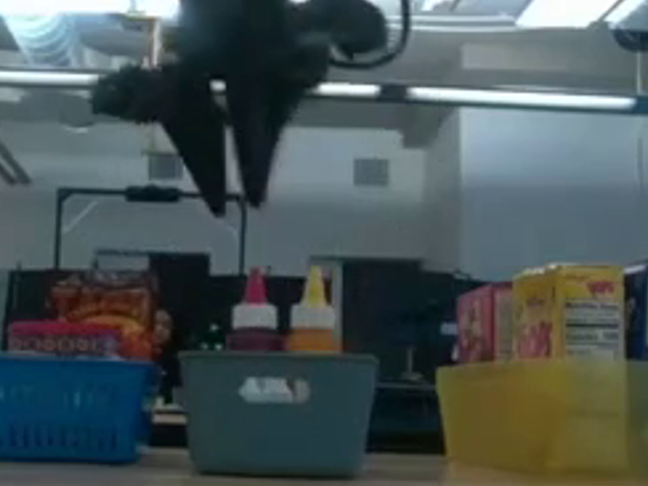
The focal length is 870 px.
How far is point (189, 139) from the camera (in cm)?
48.9
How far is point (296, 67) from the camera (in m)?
0.47
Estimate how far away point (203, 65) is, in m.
0.49
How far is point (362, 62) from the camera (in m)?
0.47
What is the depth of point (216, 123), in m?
0.51
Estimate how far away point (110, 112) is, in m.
0.54
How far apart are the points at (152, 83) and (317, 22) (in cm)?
12.0
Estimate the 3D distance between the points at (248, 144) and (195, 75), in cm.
7.0
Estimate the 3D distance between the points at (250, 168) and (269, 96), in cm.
4.5
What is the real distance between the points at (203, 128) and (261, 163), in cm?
4.7
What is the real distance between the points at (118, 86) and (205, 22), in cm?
6.9
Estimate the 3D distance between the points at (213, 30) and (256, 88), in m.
0.04
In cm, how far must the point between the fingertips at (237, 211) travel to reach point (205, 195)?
2.1
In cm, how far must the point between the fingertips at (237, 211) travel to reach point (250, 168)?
3.0
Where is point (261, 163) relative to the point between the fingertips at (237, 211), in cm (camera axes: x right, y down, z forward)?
1.3, -2.5, -1.4
